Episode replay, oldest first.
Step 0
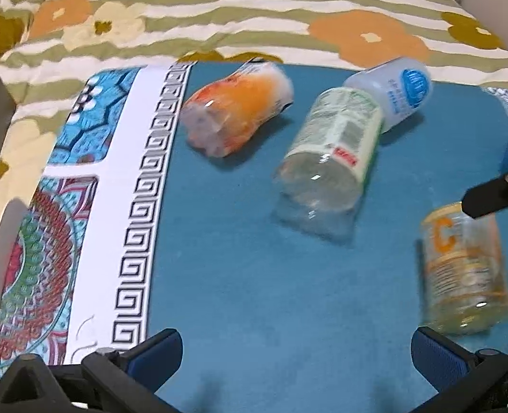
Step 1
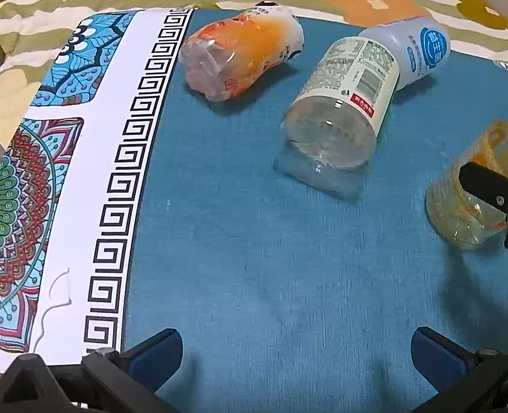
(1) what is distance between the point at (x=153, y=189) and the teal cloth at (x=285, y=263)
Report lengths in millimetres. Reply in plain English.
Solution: distance from the point at (x=153, y=189) to the teal cloth at (x=285, y=263) is roughly 101 mm
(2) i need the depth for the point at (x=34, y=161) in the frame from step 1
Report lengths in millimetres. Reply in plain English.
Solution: From where the picture was taken, the point at (x=34, y=161) in the frame from step 1 is about 241 mm away.
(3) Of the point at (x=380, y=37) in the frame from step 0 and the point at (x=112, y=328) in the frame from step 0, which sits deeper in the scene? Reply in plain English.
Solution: Comparing the point at (x=112, y=328) in the frame from step 0 and the point at (x=380, y=37) in the frame from step 0, the more distant object is the point at (x=380, y=37) in the frame from step 0.
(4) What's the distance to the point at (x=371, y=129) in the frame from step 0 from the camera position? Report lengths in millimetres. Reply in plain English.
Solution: From where the picture was taken, the point at (x=371, y=129) in the frame from step 0 is about 255 mm away.
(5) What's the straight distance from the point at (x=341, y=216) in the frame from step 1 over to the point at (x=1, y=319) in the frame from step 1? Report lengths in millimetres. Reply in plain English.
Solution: The distance of the point at (x=341, y=216) in the frame from step 1 from the point at (x=1, y=319) in the frame from step 1 is about 239 mm.
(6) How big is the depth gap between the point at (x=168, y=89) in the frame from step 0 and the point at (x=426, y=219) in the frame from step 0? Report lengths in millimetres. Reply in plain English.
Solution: Behind the point at (x=426, y=219) in the frame from step 0, at a greater camera distance, sits the point at (x=168, y=89) in the frame from step 0, by 127 mm.
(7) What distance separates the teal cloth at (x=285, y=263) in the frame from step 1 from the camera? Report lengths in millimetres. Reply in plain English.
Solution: Measured from the camera, the teal cloth at (x=285, y=263) in the frame from step 1 is 216 mm away.
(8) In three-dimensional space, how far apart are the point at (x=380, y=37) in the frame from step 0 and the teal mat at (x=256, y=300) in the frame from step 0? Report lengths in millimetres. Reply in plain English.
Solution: The distance separating the point at (x=380, y=37) in the frame from step 0 and the teal mat at (x=256, y=300) in the frame from step 0 is roughly 762 mm.
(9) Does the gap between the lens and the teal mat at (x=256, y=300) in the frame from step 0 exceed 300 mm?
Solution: No.
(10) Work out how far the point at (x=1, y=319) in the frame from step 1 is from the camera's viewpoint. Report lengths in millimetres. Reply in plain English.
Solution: The image puts the point at (x=1, y=319) in the frame from step 1 at a depth of 181 mm.
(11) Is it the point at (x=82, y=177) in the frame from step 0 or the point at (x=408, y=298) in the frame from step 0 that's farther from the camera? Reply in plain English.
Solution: Between the point at (x=82, y=177) in the frame from step 0 and the point at (x=408, y=298) in the frame from step 0, the greater distance from the camera belongs to the point at (x=82, y=177) in the frame from step 0.
